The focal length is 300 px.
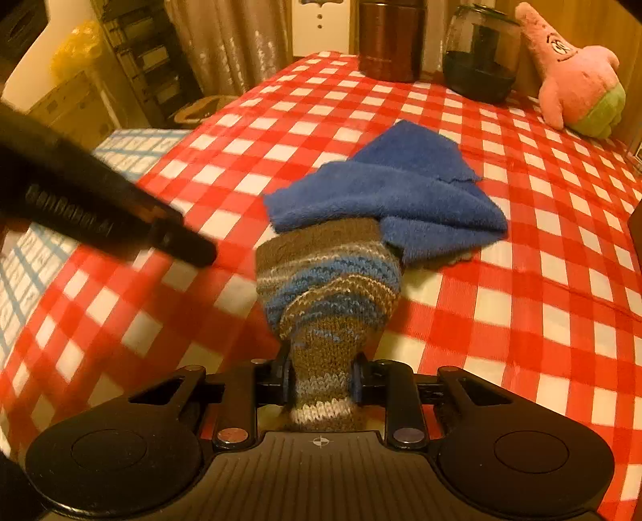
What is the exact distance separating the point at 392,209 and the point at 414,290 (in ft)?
0.187

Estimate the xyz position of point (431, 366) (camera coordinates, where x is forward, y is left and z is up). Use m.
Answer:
(0.157, -0.064, -0.051)

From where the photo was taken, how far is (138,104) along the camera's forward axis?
4.412 ft

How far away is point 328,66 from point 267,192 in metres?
0.373

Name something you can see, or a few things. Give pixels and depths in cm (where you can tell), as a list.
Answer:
- pink star plush toy (578, 76)
- worktop (541, 280): 18.0 cm
- dark glass jar (479, 55)
- knitted brown-and-blue striped sock (327, 289): 12.8 cm
- dark brown canister (389, 40): 34.5 cm
- folded blue towel (395, 192): 20.3 cm

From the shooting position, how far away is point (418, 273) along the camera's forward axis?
19.5 cm

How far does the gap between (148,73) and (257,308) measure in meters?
2.022

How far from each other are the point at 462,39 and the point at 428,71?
127mm

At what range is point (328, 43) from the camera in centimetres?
101.0

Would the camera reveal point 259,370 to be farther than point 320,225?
No

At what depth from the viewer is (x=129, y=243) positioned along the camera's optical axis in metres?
0.086

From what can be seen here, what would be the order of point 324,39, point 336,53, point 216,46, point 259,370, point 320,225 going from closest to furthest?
point 259,370 < point 320,225 < point 336,53 < point 324,39 < point 216,46

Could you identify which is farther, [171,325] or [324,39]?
[324,39]

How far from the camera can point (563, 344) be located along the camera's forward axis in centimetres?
15.0

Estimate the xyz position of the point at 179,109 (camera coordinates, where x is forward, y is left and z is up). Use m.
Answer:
(1.643, 0.960, 1.148)

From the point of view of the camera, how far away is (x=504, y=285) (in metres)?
0.182

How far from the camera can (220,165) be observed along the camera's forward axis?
0.920ft

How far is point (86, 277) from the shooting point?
0.687 feet
